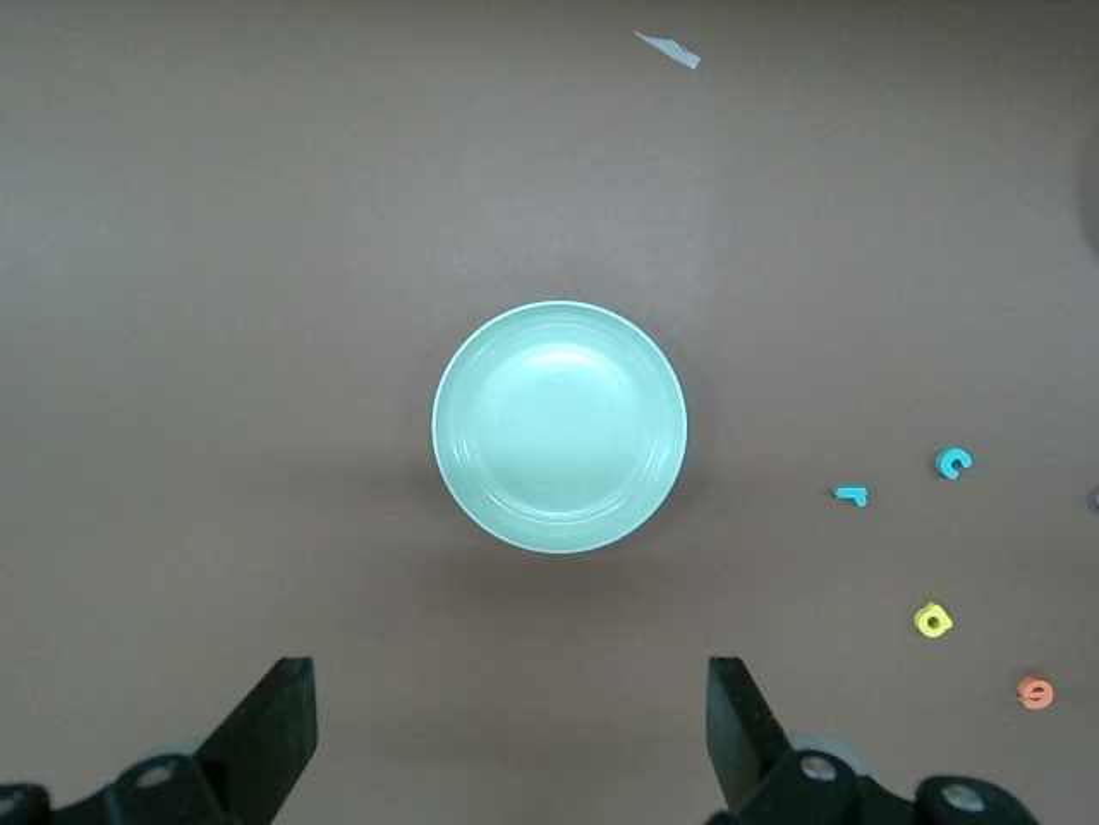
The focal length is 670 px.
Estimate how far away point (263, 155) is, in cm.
52.0
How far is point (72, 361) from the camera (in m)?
0.540
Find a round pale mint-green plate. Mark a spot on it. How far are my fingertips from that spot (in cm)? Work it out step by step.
Where the fingertips would meet: at (513, 671), depth ~ 16.4 cm
Round pale mint-green plate: at (558, 421), depth ~ 53.7 cm
Forward = object depth - fingertip depth = 53.7 - 16.4 = 37.3 cm
Right of the fingertips ~ 1.4 cm
Down from the fingertips ~ -6.1 cm
Distance = sqrt(forward**2 + right**2 + down**2) = sqrt(37.3**2 + 1.4**2 + (-6.1)**2) = 37.8 cm
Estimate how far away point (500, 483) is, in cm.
54.0
